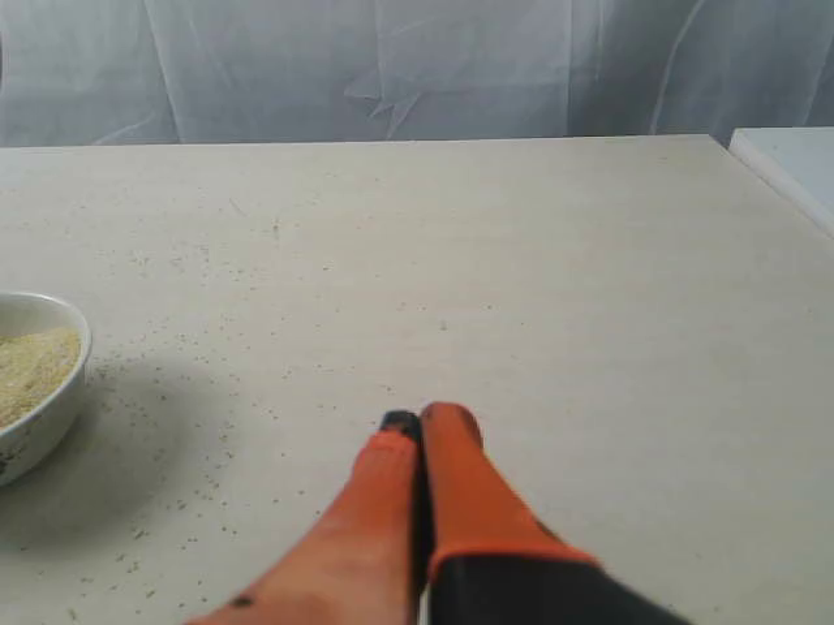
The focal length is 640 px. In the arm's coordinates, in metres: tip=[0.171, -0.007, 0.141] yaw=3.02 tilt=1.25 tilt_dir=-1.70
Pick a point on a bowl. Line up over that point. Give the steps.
Bowl: at (33, 391)
Where the gripper would land: below the image
Offset right in the image ≈ -0.182 m
Offset up in the image ≈ 0.144 m
Image right, in the arm's axes = (cos(yaw), sin(yaw)) = (cos(3.02), sin(3.02)) = (-0.993, 0.121)
Image up, in the arm's axes = (-sin(yaw), cos(yaw)) = (-0.121, -0.993)
Move = offset right · image right + offset up · image up = -0.182 · (-0.993, 0.121) + 0.144 · (-0.121, -0.993) = (0.163, -0.165) m
Target = tip + move = (0.171, -0.007) + (0.163, -0.165) = (0.334, -0.172) m
Distance to move = √(0.163² + (-0.165)²) = 0.232 m
Already lined up (within 0.02 m)? 0.232 ≥ 0.02, so no
